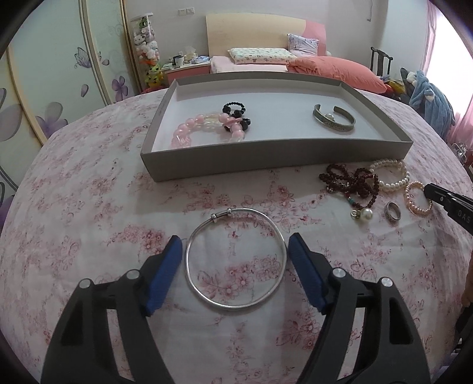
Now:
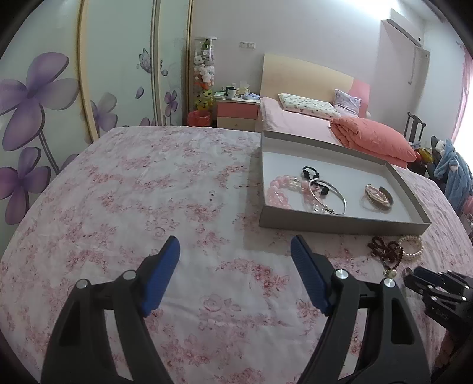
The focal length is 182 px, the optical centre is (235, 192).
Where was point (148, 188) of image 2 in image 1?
[67, 178]
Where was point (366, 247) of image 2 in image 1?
[317, 181]
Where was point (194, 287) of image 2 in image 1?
[91, 268]
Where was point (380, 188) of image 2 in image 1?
[335, 107]
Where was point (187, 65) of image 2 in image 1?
[130, 48]
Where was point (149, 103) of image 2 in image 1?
[97, 96]
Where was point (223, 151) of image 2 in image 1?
[137, 115]
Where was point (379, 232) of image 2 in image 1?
[337, 158]
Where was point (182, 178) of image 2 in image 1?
[93, 157]
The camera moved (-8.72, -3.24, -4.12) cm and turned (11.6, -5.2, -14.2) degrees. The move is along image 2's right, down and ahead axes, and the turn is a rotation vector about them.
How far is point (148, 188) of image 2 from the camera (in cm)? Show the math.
Match in image 1: (67, 178)
Lens distortion: too large to triangulate
Estimated depth: about 23.7 cm
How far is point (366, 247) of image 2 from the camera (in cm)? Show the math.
Match in image 1: (317, 181)
Lens distortion: too large to triangulate
Estimated depth: about 18.7 cm
